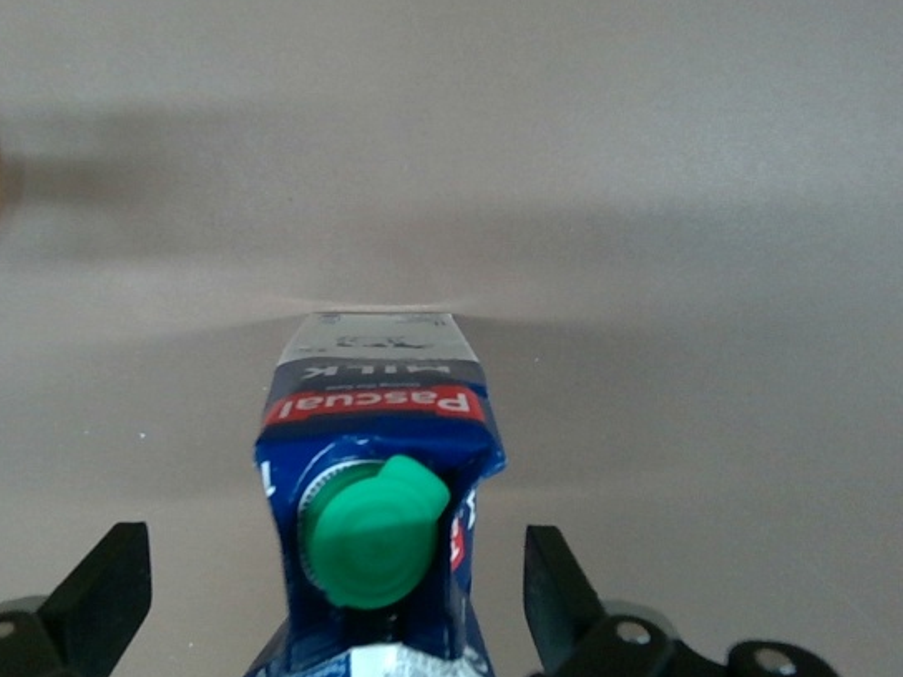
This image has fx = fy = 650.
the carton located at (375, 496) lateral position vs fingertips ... 1.0 cm to the right
